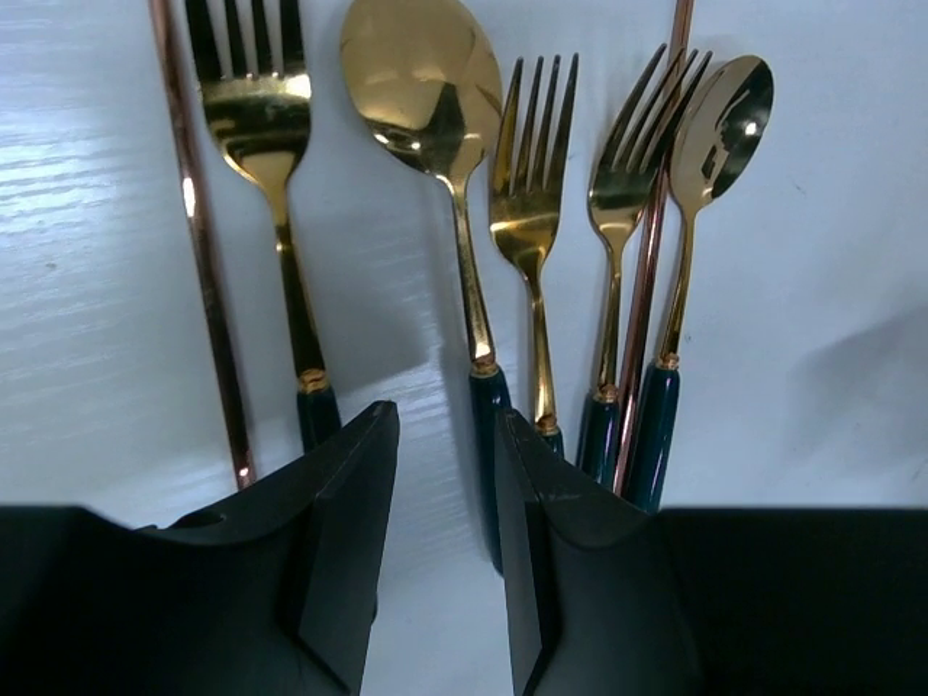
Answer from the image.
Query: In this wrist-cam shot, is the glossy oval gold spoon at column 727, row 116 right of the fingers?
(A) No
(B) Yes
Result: (B) Yes
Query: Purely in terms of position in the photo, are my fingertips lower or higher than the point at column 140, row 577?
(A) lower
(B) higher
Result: (B) higher
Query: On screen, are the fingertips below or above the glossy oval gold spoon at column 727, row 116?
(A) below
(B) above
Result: (A) below
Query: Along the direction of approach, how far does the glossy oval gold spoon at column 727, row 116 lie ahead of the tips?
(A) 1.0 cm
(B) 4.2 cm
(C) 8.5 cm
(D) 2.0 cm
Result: (C) 8.5 cm
